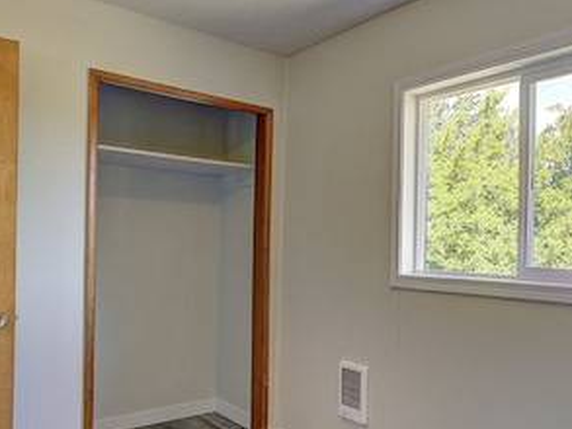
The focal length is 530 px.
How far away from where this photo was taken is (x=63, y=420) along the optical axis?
9.27ft

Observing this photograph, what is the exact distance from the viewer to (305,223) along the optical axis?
328 centimetres

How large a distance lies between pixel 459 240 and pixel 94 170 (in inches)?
74.1

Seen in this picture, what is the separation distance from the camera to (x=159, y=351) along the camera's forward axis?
3.97 metres

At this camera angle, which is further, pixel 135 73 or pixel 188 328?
pixel 188 328

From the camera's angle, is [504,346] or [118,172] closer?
[504,346]

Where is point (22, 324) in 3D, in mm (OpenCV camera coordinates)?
(-1196, 531, 2750)

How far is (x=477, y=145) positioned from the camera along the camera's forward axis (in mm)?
2339

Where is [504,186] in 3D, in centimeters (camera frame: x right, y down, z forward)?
(95, -12, 218)

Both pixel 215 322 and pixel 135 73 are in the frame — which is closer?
pixel 135 73

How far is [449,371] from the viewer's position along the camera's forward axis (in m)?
2.27

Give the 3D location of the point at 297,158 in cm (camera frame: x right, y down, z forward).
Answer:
(11, -34, 340)

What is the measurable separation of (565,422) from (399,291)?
1.00 metres

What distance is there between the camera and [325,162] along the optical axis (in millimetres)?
3163

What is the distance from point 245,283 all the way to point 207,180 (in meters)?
0.87

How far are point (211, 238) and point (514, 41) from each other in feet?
8.94

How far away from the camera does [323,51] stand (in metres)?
3.26

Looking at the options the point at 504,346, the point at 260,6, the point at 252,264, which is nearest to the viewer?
the point at 504,346

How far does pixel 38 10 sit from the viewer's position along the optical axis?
2.90 m

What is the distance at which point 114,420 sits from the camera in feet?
12.4

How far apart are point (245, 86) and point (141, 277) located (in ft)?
5.03

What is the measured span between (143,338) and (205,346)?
18.1 inches

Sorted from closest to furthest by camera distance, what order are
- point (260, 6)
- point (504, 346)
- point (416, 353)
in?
point (504, 346)
point (416, 353)
point (260, 6)
